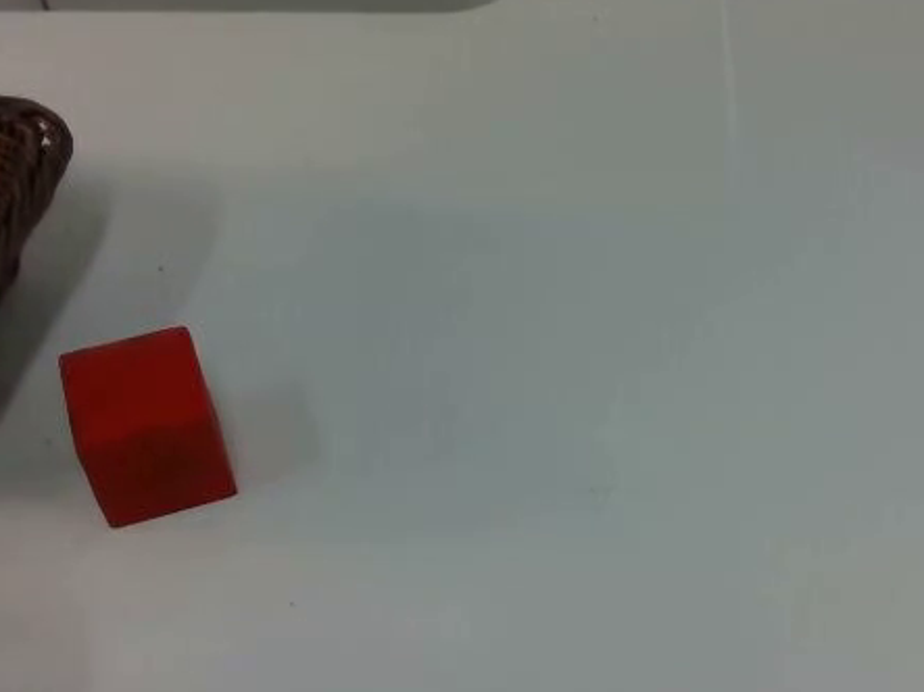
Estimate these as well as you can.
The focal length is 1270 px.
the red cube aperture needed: 2.0 inches
